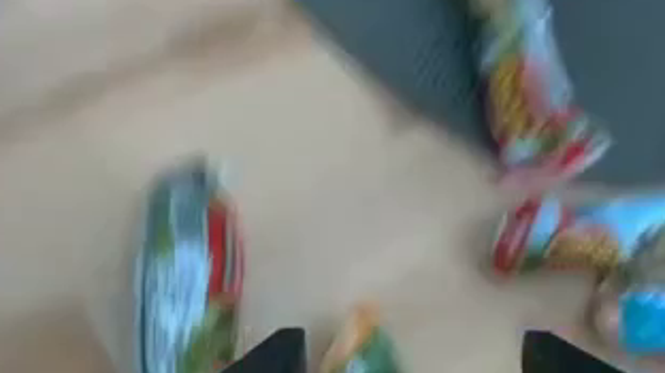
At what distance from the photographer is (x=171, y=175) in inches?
9.36

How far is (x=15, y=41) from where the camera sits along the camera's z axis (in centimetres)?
23.2

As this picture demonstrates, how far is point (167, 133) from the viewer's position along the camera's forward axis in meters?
0.241

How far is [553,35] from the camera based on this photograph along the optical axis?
0.987ft

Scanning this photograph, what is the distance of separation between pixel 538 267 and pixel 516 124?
0.056m

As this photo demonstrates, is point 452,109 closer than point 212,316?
No

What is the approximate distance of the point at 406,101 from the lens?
27.2 cm

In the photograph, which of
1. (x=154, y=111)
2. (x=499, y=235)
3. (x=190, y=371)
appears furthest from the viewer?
(x=499, y=235)

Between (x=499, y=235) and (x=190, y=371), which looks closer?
(x=190, y=371)

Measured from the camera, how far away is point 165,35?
248mm

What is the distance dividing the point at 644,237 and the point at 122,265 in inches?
7.72

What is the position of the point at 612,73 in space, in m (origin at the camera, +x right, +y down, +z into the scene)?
(0.125, -0.050, 0.308)

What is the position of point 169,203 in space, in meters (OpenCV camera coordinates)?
(-0.053, 0.006, 0.226)

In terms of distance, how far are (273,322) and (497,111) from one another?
0.391 ft

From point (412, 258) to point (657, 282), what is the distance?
106 millimetres

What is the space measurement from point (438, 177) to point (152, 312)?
4.74 inches

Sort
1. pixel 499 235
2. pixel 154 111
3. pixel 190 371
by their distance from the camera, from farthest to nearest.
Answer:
pixel 499 235, pixel 154 111, pixel 190 371

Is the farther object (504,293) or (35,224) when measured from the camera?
(504,293)

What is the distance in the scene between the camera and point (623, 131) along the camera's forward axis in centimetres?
30.5

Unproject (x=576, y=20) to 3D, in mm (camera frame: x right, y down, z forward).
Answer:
(108, -73, 307)

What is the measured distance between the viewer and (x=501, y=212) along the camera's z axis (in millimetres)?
278

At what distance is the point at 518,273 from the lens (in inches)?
10.82

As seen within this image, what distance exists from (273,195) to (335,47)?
0.062 m
